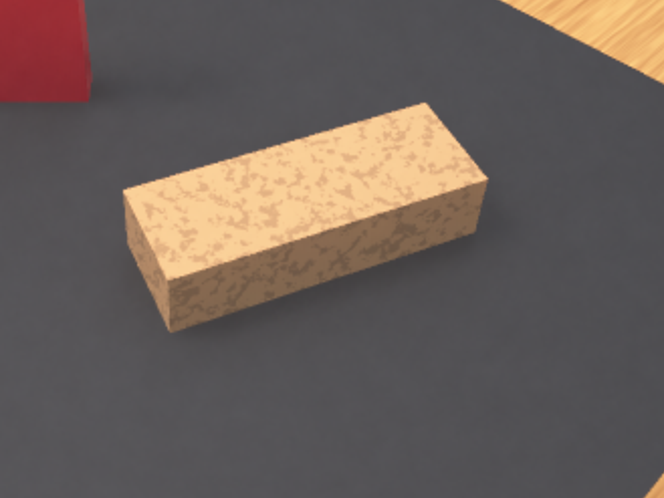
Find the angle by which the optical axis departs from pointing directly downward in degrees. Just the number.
41
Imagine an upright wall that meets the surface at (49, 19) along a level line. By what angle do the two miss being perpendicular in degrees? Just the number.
90
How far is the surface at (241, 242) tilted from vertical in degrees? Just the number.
90
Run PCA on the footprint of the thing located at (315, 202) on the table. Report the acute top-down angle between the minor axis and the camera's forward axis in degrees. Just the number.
26
